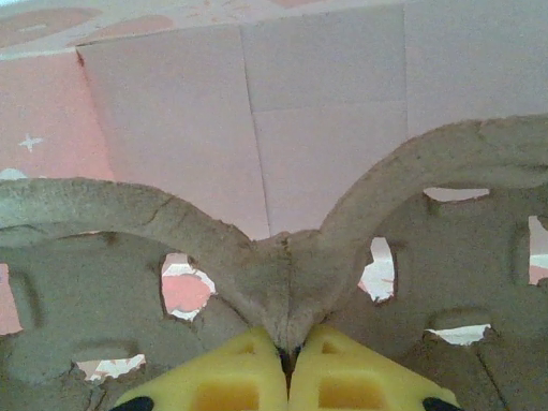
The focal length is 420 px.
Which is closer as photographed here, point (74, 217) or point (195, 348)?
point (74, 217)

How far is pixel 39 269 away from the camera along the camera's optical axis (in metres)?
0.107

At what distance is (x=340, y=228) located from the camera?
0.085 m

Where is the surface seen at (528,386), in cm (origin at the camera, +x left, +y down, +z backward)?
(-6.6, 4.7, -10.8)

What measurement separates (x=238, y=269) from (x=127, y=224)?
0.024 m

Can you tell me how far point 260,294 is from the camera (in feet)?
0.292

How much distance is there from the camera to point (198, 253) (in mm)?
88

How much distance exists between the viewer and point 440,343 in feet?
0.374

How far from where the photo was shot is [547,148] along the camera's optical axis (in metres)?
0.079

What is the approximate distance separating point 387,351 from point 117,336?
0.236 ft

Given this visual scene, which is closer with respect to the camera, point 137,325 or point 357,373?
point 357,373

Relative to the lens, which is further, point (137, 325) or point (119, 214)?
point (137, 325)

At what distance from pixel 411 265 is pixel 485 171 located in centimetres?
3.2

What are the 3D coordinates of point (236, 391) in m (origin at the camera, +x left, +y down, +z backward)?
(0.006, 0.031, -0.072)

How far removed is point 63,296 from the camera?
11.0 cm

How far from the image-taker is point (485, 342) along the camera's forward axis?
11.5 cm

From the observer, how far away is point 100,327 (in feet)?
0.372

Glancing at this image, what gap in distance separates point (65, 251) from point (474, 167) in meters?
0.096

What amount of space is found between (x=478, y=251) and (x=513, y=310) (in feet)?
0.070

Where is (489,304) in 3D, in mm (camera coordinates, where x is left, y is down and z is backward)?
(-57, 26, -110)

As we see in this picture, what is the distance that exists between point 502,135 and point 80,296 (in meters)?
0.105
